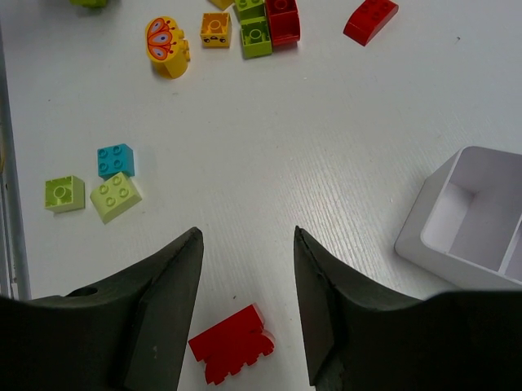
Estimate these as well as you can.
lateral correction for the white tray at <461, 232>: right: 193mm
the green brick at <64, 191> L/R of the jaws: left
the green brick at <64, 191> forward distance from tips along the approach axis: 137mm
